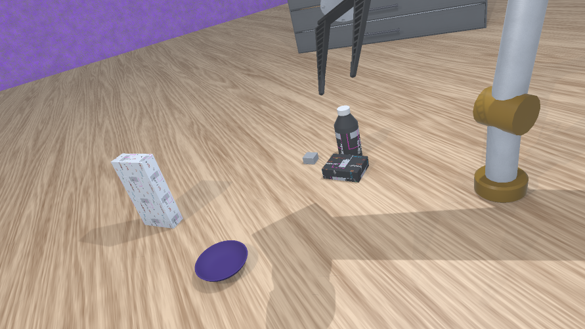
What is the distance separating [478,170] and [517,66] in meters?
0.220

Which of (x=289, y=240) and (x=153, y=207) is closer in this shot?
(x=289, y=240)

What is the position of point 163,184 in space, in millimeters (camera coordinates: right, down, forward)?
(-281, 43, 808)

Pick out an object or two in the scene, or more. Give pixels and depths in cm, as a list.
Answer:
- bottle (347, 132): 87.7 cm
- block (310, 158): 93.9 cm
- bowl (221, 261): 70.9 cm
- box (148, 189): 79.5 cm

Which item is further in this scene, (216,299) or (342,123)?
(342,123)

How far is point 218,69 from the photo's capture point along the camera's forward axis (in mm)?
2010

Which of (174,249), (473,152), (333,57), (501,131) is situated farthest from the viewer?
(333,57)

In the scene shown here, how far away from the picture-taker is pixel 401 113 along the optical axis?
1085 millimetres

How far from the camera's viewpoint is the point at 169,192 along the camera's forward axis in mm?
826

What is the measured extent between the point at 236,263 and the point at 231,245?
0.043 metres

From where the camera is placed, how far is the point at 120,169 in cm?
79.2

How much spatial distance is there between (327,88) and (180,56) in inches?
62.05

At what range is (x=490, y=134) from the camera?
651 mm

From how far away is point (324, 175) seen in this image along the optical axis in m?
0.874

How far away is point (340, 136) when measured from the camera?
890 mm

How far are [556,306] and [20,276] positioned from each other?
100.1 centimetres

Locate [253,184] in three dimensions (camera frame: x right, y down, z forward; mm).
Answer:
(-97, 51, 926)

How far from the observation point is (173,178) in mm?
1047
